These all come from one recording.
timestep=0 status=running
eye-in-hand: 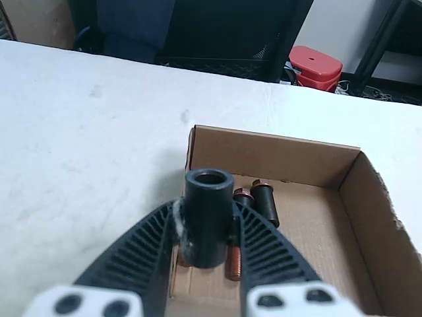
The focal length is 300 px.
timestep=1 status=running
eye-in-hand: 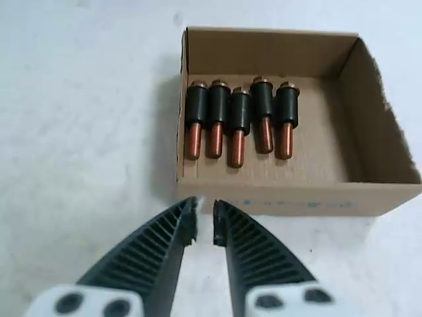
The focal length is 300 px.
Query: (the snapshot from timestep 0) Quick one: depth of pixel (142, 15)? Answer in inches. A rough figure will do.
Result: 17 inches, roughly.
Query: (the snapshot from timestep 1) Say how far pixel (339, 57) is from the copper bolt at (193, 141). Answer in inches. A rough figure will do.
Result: About 6 inches.
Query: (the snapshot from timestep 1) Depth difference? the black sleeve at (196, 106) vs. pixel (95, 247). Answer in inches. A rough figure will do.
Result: Approximately 2 inches.
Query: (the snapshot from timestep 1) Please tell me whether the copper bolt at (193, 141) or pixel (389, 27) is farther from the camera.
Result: pixel (389, 27)
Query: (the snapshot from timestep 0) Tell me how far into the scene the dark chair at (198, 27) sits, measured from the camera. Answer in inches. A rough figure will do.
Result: Its depth is about 23 inches.
